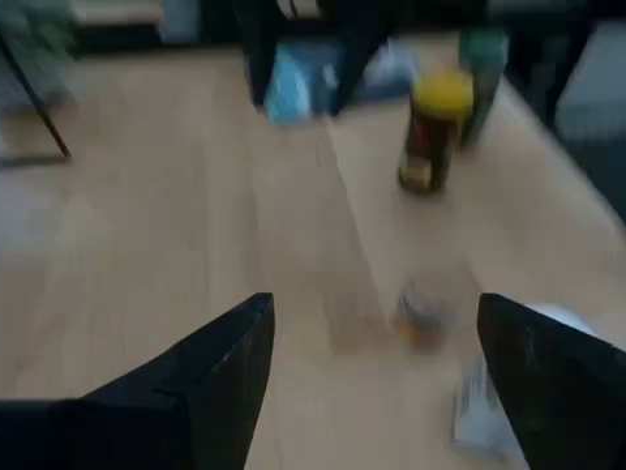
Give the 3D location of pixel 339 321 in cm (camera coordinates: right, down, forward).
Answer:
(2.0, 6.5, 31.5)

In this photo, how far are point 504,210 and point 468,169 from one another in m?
0.06

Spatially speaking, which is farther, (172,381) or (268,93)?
(268,93)

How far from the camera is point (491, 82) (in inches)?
15.15

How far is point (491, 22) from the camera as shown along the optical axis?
0.62 m

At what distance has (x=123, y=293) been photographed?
13.13 inches

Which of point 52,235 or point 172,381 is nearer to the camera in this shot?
point 172,381

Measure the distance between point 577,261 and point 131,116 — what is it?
47.9 cm

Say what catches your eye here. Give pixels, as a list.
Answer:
- small clear glass jar (421,304)

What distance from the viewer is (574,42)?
0.65 m

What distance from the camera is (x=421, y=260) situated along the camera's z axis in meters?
0.35

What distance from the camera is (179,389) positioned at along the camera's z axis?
0.204ft

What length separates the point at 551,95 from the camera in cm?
72.1

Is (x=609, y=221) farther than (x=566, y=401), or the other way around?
(x=609, y=221)

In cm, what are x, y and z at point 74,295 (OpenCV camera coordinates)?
(-18.1, 4.6, 33.2)

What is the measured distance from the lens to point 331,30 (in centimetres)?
60.3

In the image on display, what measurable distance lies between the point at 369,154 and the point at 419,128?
9.8cm

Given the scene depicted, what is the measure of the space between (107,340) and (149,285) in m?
0.05
